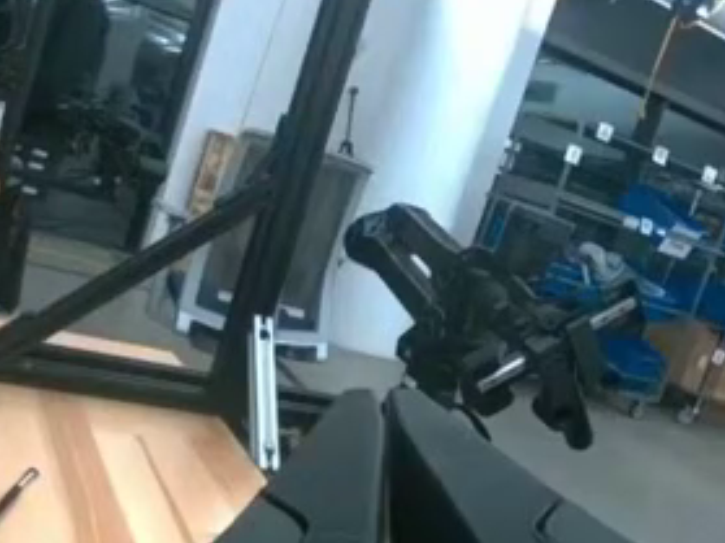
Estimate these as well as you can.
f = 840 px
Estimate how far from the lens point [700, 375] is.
About 508.0 centimetres from the camera.
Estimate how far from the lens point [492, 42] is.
About 407.7 centimetres from the camera.
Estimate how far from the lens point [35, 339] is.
About 74.0 centimetres from the camera.
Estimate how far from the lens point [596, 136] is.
About 503.4 centimetres from the camera.
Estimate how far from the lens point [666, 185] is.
About 512.0 centimetres from the camera.
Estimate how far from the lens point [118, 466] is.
About 63.7 centimetres from the camera.
